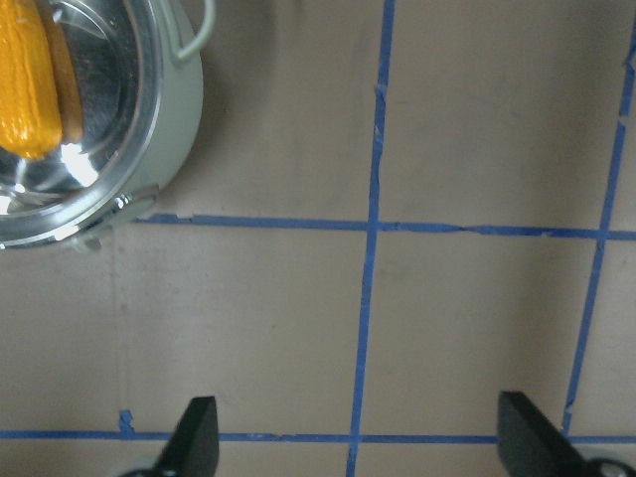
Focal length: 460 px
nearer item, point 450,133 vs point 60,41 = Point 60,41
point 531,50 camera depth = 42.3 centimeters
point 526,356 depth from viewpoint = 48.8 centimeters
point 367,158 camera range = 43.7 centimeters
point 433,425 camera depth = 50.0 centimeters
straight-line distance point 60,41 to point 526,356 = 52.3 centimeters
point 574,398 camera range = 50.2 centimeters
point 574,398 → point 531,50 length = 37.0 centimeters
